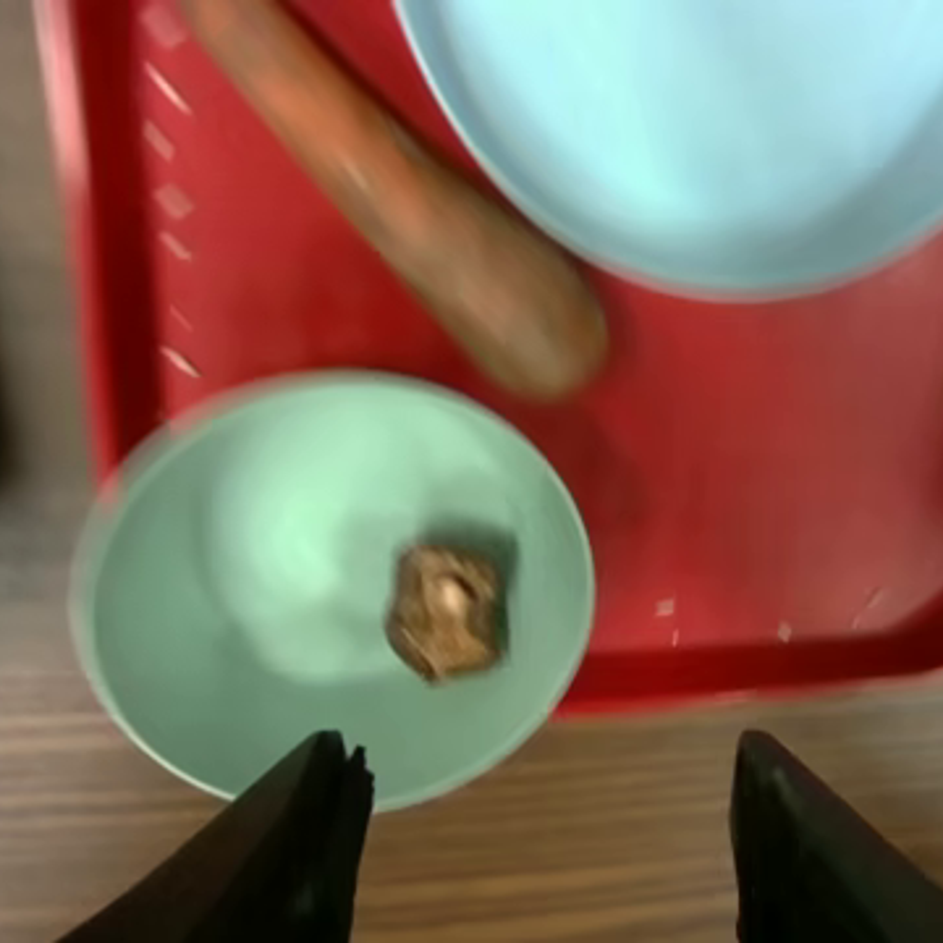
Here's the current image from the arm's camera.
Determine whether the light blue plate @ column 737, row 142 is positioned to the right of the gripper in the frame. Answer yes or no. Yes
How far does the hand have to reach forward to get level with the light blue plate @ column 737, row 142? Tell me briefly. The light blue plate @ column 737, row 142: 6.7 inches.
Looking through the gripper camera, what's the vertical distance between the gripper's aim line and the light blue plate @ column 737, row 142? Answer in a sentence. The light blue plate @ column 737, row 142 is 2.1 inches up.
